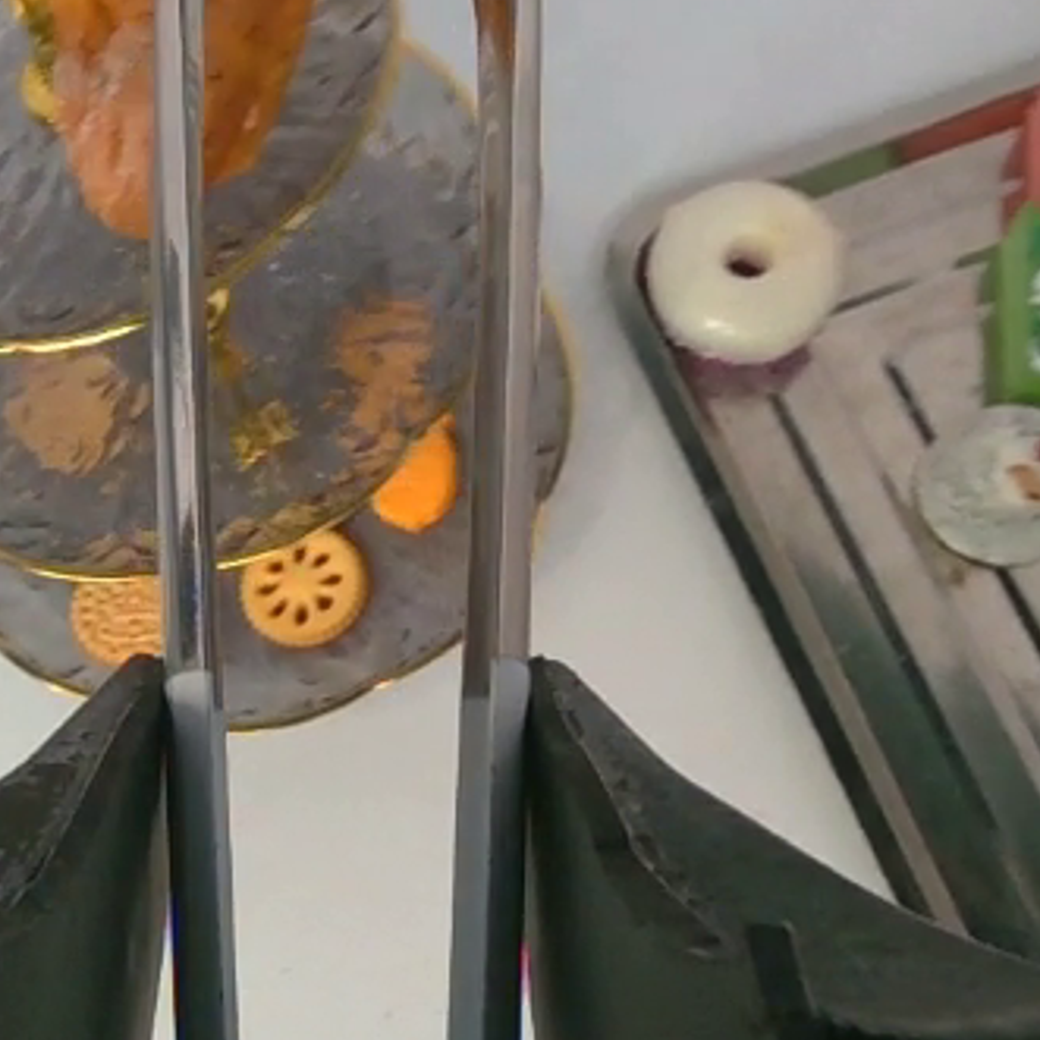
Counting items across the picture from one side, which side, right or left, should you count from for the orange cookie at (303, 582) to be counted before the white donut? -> Left
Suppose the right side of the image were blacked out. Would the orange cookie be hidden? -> No
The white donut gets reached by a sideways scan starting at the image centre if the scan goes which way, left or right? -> Right
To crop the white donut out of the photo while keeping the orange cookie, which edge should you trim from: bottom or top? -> Top
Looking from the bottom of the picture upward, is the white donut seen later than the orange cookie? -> Yes
